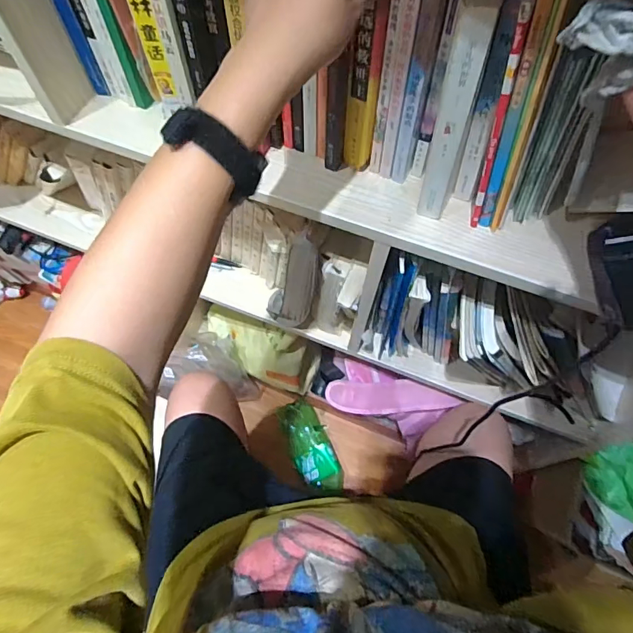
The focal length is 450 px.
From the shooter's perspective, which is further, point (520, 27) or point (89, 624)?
point (520, 27)

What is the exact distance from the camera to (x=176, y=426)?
65.9 centimetres

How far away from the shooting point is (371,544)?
16.06 inches

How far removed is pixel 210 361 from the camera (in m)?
1.007

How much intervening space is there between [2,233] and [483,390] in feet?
3.660

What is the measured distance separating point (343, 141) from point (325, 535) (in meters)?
0.391

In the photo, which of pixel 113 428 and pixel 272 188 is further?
pixel 272 188

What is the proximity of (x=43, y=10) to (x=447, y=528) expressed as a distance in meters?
0.724

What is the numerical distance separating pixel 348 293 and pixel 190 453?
0.313 meters

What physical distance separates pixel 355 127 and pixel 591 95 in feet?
0.725

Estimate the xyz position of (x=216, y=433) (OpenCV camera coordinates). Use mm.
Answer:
(-146, 168, 656)

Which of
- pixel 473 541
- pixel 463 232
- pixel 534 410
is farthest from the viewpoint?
pixel 534 410

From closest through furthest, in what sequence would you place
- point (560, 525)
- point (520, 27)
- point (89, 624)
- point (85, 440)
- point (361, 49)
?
point (89, 624)
point (85, 440)
point (520, 27)
point (361, 49)
point (560, 525)

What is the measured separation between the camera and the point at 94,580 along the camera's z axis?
7.46 inches

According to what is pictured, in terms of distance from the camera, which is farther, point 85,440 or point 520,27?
point 520,27

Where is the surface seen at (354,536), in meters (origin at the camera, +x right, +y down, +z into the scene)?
(0.033, 0.196, 0.414)

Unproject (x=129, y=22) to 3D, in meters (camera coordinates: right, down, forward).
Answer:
(-0.179, -0.280, 0.411)

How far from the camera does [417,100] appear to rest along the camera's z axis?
0.410 m

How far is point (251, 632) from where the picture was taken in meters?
0.268

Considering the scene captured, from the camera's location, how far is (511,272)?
46.0 centimetres

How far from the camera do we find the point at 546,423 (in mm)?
743

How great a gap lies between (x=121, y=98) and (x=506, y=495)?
3.281 feet

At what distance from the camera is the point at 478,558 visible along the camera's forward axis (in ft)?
1.679
